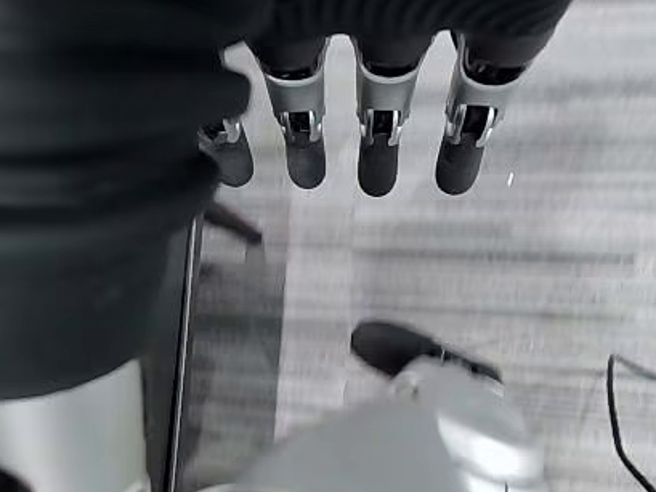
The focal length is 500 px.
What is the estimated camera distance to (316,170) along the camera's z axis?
191 millimetres

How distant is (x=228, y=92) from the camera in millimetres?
69

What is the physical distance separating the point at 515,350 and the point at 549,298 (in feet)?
0.243

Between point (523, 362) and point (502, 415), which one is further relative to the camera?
point (523, 362)

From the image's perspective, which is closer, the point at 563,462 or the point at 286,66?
the point at 286,66

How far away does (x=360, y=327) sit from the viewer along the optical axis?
65.4 centimetres

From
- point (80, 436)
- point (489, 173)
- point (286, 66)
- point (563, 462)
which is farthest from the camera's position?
point (489, 173)

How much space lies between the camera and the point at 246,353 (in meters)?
0.690

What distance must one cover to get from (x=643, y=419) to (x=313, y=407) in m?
0.393

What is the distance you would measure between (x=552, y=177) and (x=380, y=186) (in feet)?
1.655

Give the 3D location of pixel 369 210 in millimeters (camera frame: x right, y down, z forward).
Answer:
(55, -46, 680)

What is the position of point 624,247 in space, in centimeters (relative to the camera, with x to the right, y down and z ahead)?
(35.1, 0.3, 59.9)

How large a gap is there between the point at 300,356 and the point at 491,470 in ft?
1.367

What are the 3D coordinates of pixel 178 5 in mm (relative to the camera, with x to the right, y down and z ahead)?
(-15, -25, 56)

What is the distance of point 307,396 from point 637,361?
0.401 metres

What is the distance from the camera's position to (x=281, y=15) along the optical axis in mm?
78

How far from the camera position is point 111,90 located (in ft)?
0.176

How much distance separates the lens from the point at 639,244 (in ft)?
1.955

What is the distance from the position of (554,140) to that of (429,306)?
0.838ft

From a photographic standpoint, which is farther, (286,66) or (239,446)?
(239,446)

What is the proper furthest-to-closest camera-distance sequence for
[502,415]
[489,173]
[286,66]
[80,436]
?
1. [489,173]
2. [502,415]
3. [286,66]
4. [80,436]

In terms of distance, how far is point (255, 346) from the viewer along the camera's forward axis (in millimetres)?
688

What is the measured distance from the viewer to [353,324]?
2.163 feet
